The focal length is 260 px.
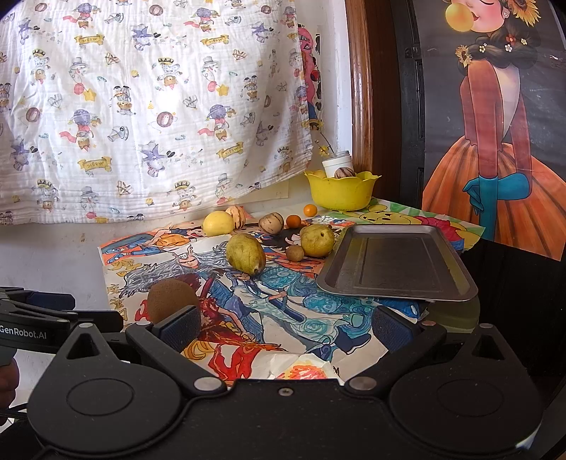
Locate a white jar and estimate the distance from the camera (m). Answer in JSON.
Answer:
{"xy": [338, 162], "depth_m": 0.662}

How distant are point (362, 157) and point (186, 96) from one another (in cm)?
55.8

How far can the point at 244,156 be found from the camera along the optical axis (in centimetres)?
60.3

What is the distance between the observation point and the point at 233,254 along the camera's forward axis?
360mm

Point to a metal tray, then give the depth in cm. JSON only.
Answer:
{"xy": [398, 263], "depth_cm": 37.9}

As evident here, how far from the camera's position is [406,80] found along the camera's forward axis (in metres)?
0.78

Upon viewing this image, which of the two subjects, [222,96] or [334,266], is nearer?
[334,266]

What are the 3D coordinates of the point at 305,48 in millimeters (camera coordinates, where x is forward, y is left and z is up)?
(653, -60, 607)

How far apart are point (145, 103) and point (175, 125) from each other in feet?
0.28

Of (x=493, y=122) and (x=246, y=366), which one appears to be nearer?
(x=246, y=366)

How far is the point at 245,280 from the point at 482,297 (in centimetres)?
90.6

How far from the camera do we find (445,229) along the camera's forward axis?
0.55 metres

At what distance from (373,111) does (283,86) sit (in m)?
0.30

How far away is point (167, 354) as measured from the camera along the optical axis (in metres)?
0.07

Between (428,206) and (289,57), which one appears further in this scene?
(428,206)

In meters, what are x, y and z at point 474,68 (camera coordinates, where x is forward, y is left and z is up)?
(0.568, -0.637, 0.594)

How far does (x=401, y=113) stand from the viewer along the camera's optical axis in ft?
2.77

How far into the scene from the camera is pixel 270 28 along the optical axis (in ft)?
1.72

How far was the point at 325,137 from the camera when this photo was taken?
2.492ft
